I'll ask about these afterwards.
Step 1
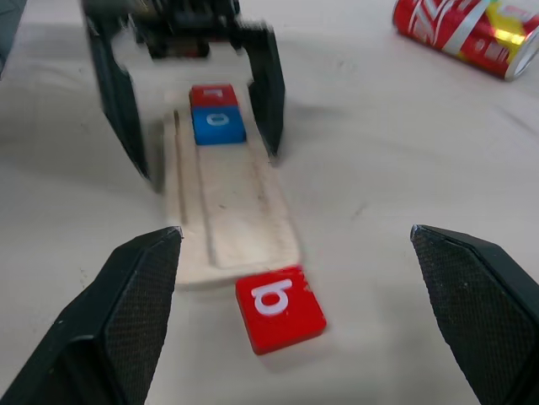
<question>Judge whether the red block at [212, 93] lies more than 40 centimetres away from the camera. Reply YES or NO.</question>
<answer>NO</answer>
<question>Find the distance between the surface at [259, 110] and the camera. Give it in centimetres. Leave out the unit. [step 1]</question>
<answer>20.1</answer>
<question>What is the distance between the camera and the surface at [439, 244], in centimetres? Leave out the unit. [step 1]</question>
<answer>8.6</answer>
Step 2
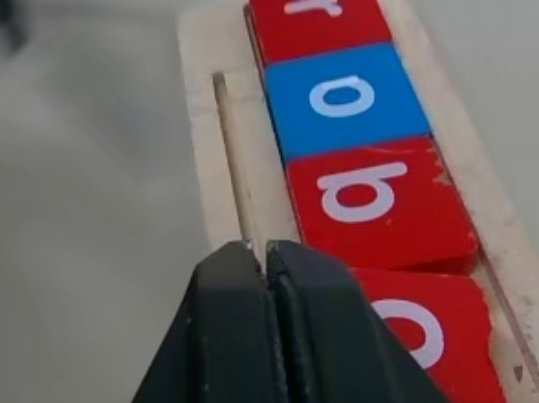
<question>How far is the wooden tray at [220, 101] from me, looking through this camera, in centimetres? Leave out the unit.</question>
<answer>17.9</answer>
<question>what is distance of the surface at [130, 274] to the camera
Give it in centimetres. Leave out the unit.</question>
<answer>15.2</answer>
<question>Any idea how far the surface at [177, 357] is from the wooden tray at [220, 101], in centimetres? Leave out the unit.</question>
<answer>11.5</answer>
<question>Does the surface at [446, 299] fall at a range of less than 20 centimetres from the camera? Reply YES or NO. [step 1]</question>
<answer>YES</answer>
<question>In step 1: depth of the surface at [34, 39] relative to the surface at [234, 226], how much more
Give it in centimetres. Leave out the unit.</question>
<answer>12.9</answer>
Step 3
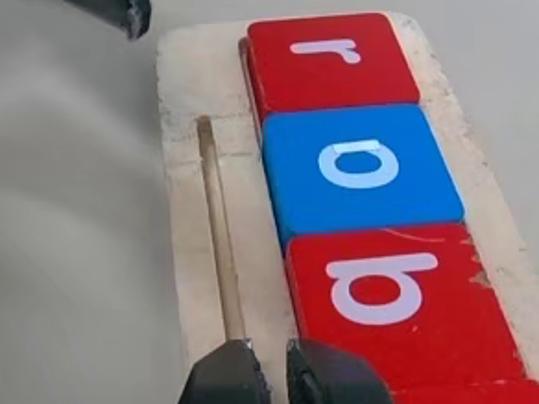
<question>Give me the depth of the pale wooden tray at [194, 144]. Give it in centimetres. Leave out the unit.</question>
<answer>14.5</answer>
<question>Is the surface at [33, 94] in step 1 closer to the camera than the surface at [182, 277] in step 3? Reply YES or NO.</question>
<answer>NO</answer>
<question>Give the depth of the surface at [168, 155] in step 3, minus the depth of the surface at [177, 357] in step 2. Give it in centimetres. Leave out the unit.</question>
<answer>7.1</answer>
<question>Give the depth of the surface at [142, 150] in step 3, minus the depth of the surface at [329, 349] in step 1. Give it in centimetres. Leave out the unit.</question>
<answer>2.2</answer>
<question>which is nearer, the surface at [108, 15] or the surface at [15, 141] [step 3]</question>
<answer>surface at [108, 15]</answer>
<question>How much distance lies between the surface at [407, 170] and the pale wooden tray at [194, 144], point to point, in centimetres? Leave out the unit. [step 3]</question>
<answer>4.1</answer>
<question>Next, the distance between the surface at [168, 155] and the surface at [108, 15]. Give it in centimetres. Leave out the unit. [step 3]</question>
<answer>3.1</answer>
